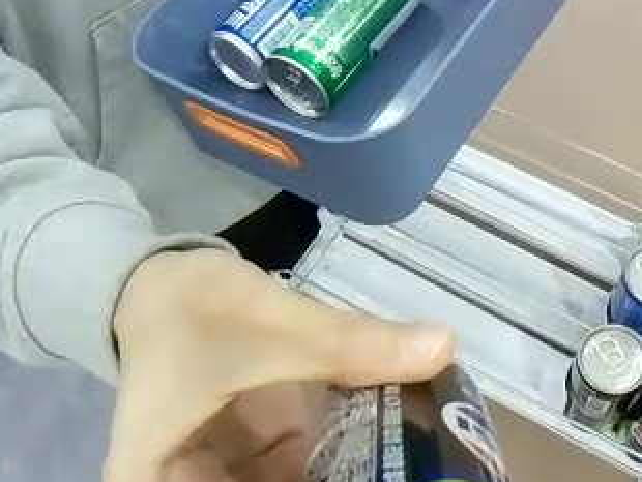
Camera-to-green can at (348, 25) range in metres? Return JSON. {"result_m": 0.459}
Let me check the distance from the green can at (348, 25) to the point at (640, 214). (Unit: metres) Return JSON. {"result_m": 0.366}
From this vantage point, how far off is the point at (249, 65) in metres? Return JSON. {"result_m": 0.469}
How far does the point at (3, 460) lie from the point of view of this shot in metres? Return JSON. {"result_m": 1.613}
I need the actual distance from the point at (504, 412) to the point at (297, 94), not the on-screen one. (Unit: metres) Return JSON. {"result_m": 0.320}
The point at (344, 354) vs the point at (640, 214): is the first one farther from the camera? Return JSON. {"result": false}
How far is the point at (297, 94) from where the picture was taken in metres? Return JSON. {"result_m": 0.465}
